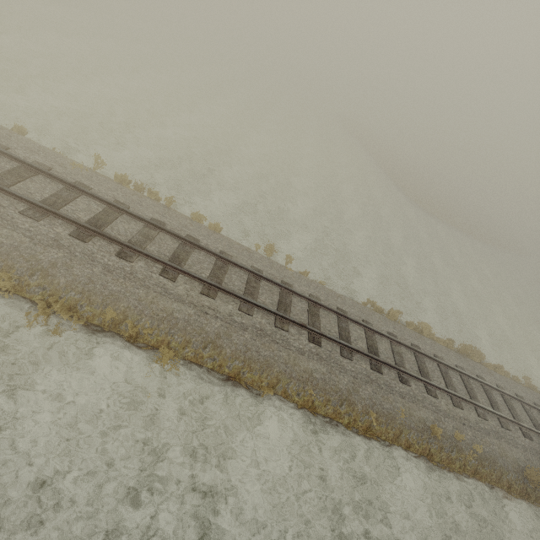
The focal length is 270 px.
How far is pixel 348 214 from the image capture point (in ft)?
76.2

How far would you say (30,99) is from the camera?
1389cm

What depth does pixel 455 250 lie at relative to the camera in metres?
32.0

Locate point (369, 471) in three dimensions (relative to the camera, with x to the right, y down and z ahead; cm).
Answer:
(319, 643, 862)

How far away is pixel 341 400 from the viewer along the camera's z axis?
914 cm

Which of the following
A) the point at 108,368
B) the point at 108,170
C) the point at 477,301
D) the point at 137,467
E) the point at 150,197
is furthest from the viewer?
the point at 477,301

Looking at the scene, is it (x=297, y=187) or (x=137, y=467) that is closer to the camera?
(x=137, y=467)

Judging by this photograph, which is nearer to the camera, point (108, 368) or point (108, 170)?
point (108, 368)

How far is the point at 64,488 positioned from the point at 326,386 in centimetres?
710

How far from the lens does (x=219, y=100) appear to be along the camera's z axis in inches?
1148

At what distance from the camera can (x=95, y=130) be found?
574 inches

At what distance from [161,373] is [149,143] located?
14.1 meters

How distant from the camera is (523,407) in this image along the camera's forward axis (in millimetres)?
13711

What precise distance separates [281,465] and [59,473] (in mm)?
5220

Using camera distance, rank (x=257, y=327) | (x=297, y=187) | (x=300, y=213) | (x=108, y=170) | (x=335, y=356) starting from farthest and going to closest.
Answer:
(x=297, y=187), (x=300, y=213), (x=108, y=170), (x=335, y=356), (x=257, y=327)

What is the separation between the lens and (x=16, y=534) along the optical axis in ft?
15.8

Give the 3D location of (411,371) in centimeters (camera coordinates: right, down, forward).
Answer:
(601, 432, 1148)

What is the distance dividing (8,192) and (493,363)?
25.4 meters

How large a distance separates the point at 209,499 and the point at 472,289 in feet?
92.5

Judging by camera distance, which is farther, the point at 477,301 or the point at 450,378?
the point at 477,301

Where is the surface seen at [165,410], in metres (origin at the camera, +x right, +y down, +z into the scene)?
(-2.77, 3.73, 7.17)
